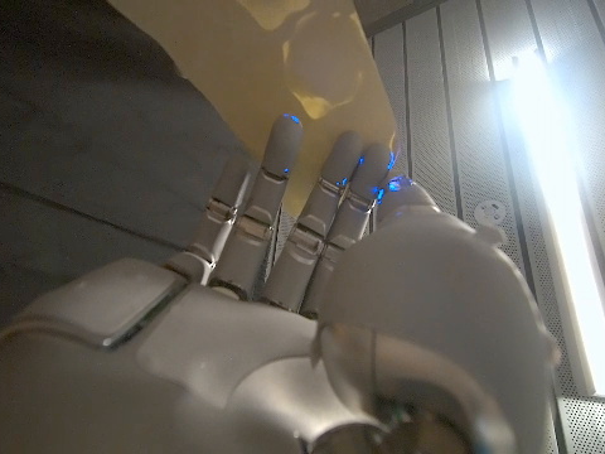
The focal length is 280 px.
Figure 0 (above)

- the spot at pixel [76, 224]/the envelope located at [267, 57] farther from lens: spot at pixel [76, 224]
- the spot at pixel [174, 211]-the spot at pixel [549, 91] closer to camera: spot at pixel [174, 211]
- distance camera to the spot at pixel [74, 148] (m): 0.405
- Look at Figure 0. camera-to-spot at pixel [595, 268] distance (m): 0.955
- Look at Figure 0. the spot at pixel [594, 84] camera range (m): 1.188
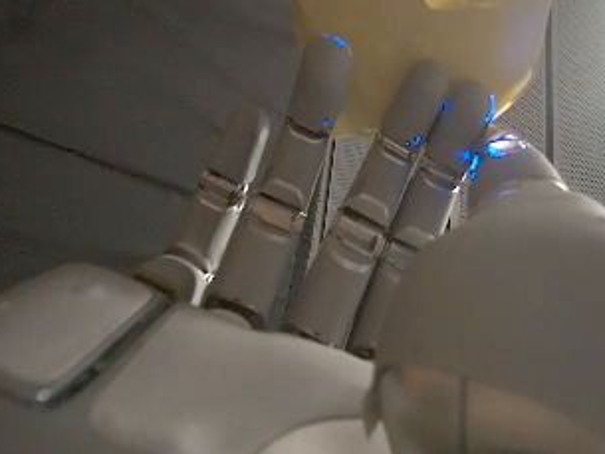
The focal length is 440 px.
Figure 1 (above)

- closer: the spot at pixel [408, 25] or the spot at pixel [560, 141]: spot at pixel [408, 25]
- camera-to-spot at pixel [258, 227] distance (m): 0.117
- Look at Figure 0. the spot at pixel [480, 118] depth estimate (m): 1.429
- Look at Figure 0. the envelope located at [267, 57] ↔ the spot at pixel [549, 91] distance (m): 1.651
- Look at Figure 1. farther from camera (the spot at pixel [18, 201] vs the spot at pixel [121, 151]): spot at pixel [121, 151]
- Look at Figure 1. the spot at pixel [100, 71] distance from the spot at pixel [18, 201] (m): 0.150
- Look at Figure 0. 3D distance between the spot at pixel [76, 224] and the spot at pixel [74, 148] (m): 0.103
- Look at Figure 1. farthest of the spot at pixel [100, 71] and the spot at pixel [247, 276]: spot at pixel [100, 71]
